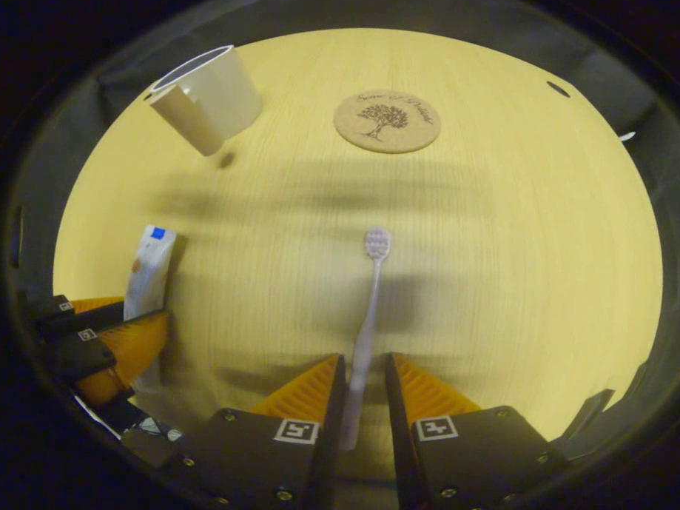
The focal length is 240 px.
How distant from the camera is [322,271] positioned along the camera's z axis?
0.149 metres

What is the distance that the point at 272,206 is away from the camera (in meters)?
0.163

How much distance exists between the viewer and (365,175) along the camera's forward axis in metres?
0.161

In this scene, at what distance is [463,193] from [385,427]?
0.200 m

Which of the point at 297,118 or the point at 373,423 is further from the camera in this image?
the point at 297,118

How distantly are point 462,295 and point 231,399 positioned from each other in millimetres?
191

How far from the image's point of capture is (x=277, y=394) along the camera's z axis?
0.091m

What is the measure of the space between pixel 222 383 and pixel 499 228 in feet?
0.803

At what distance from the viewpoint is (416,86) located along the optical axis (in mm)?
181

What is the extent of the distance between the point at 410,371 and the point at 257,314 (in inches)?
4.09

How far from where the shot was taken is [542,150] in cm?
15.1

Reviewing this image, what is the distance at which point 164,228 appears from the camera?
0.562ft

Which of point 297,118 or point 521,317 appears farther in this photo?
point 297,118

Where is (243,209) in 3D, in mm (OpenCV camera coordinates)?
(-73, -39, 165)

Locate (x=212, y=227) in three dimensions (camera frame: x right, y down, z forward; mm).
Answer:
(-99, -24, 165)

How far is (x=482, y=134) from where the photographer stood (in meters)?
0.160

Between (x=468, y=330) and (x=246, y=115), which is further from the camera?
(x=246, y=115)

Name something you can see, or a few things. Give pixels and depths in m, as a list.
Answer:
- toothbrush (365,346): 0.133 m
- coaster (387,120): 0.169 m
